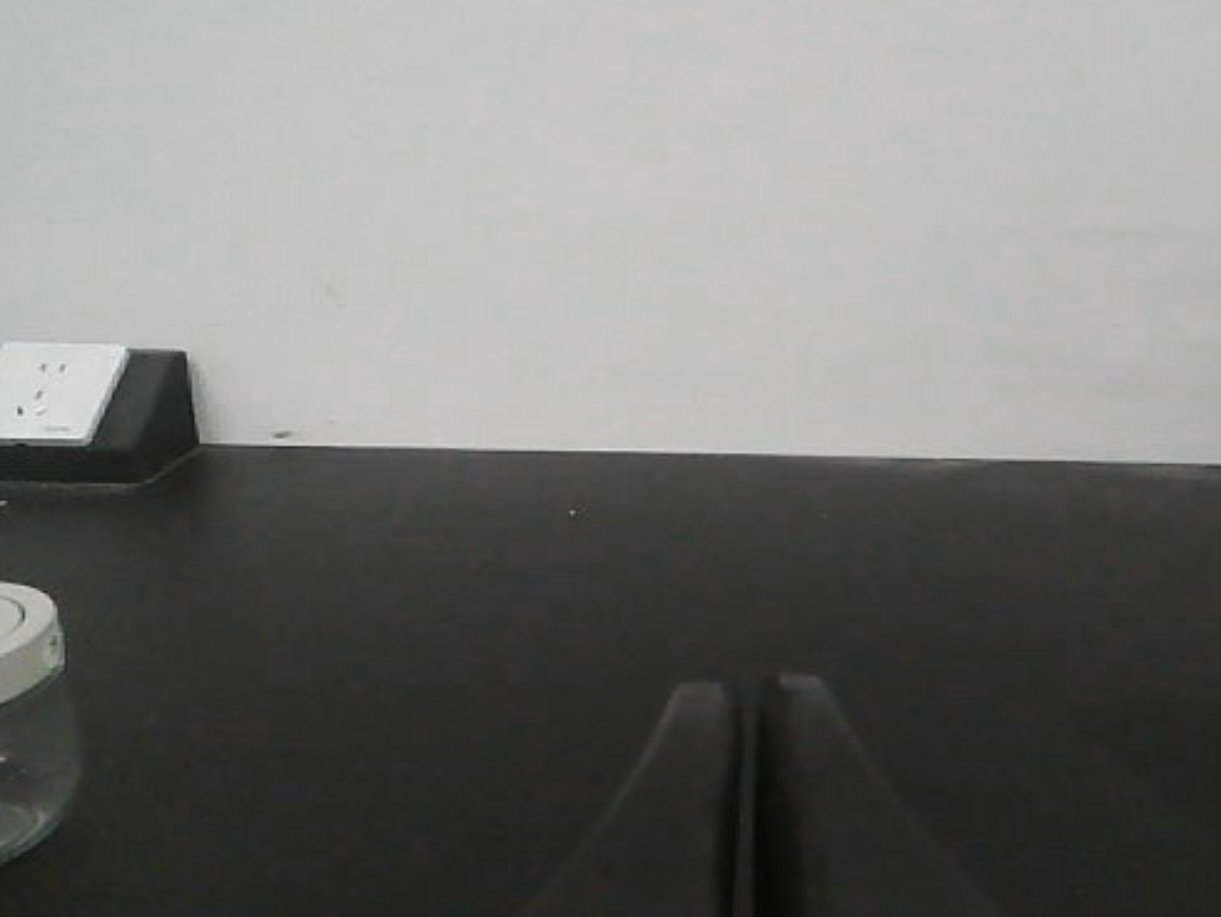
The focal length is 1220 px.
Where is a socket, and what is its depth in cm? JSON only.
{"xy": [41, 392], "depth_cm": 79.9}
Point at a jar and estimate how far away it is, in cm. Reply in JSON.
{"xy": [13, 728], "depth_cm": 39.8}
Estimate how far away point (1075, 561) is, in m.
0.70
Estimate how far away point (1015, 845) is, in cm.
44.2
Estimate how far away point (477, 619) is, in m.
0.61
